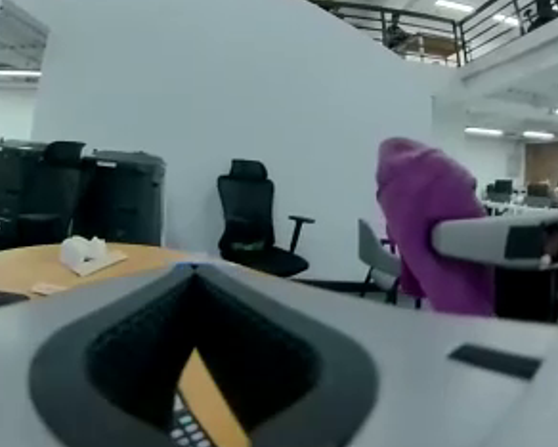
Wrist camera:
Along the camera's viewing axis, the spot at pixel (237, 140) is 2.42 meters out.
A straight line from the spot at pixel (148, 46) to the spot at pixel (264, 29) would be 1.12 meters long.
The z-distance from the camera to the spot at pixel (0, 56) is 2.68 meters.
Between the spot at pixel (64, 155) and the spot at pixel (257, 8), the nearer to the camera turns out to be the spot at pixel (64, 155).
By my estimate, the spot at pixel (264, 29) is 2.24 meters from the camera.
The spot at pixel (64, 155) and the spot at pixel (237, 140) sit about 1.43 meters from each other.
Seen from the camera, the spot at pixel (151, 29) lies at a depth of 2.02 meters.
The camera's distance to the spot at pixel (148, 46) comes out to 2.06 meters.
